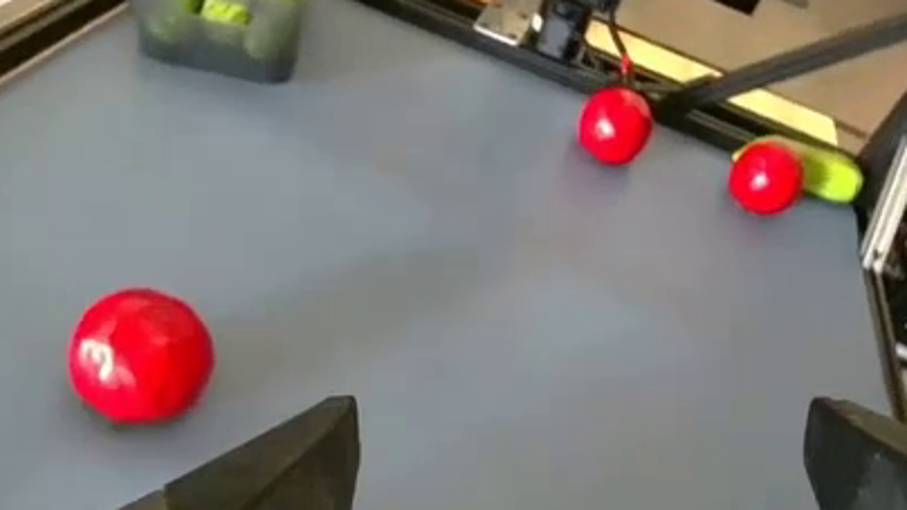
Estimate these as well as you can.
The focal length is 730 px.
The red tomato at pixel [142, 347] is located 31.8 cm from the end effector's fingertips.
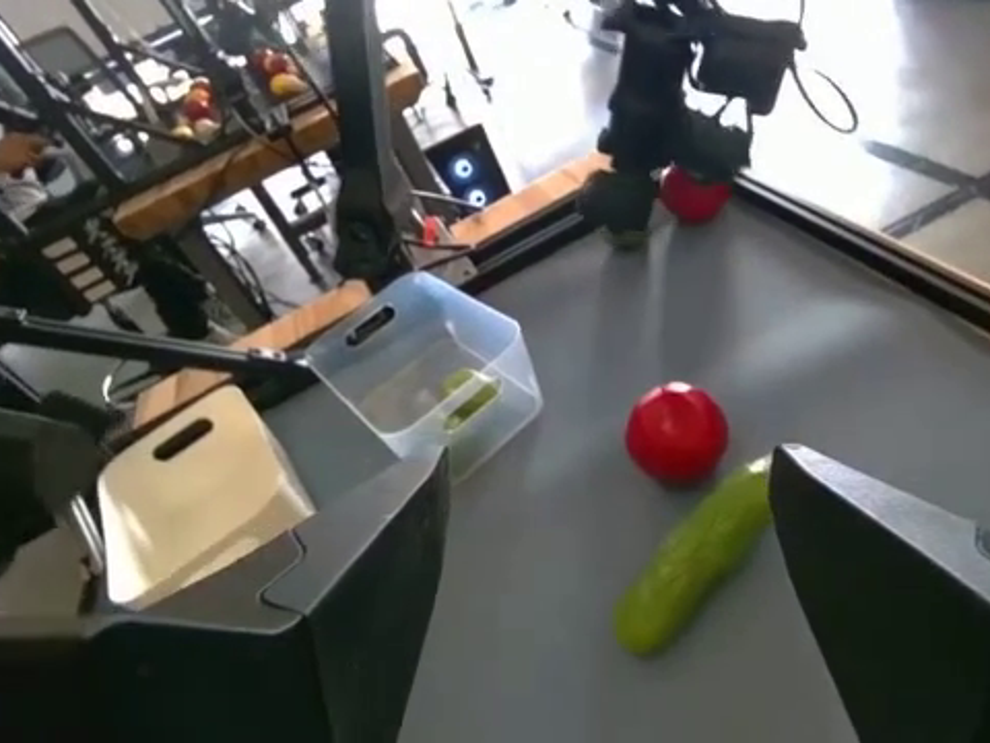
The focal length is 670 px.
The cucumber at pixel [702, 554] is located 30.7 cm from the end effector's fingertips.
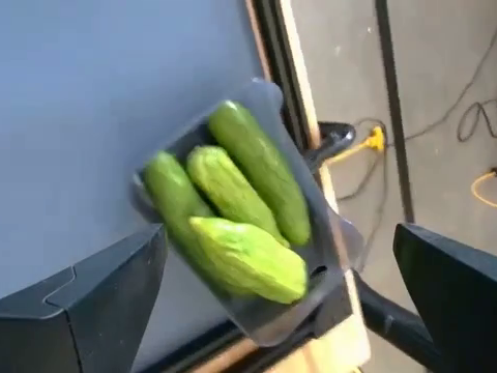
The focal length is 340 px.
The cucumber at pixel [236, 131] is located 17.7 cm from the end effector's fingertips.
